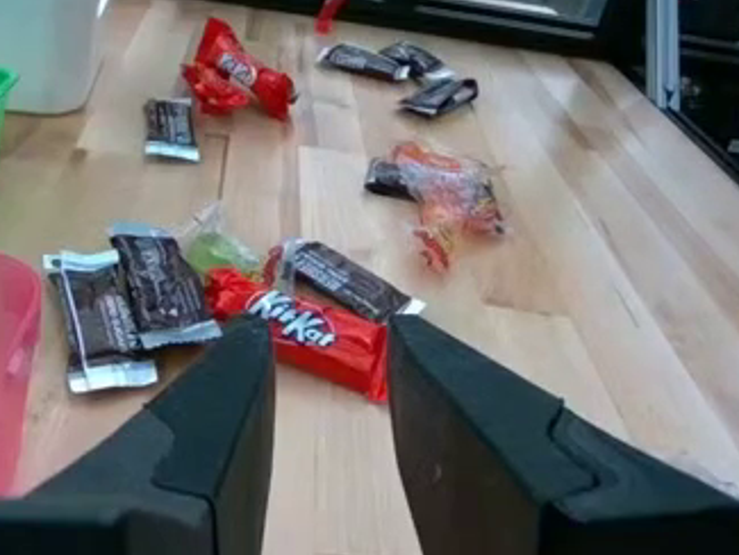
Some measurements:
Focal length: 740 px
forward reach from the fingertips to the red sweet at pixel x=294, y=321 (meters) = 0.166
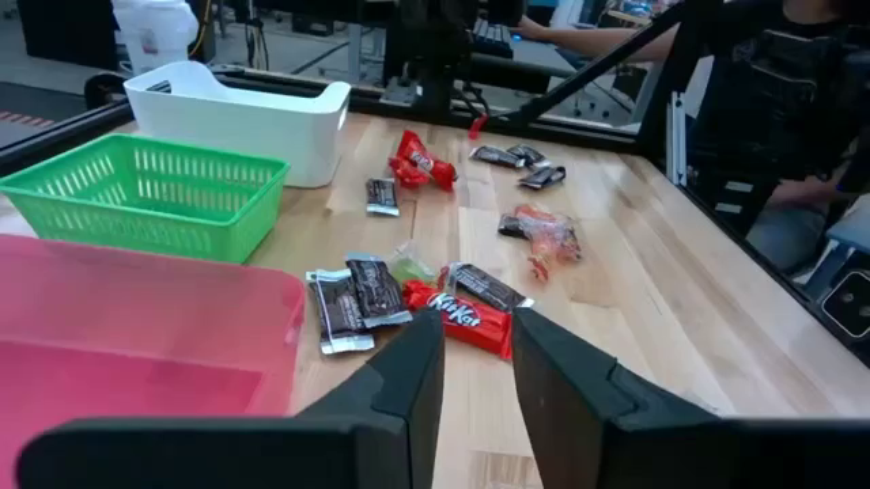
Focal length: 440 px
forward reach from the fingertips to the red KitKat at pixel x=461, y=313 (meters) = 0.168
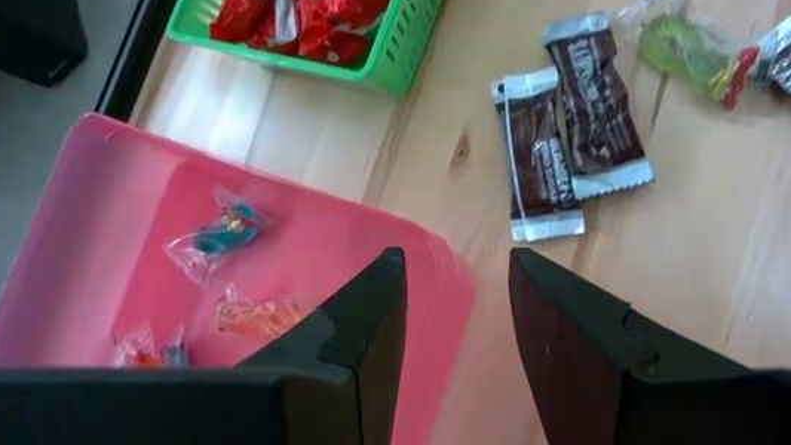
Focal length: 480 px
forward reach from the fingertips to the pink tray at pixel x=86, y=269 (meters) = 0.173
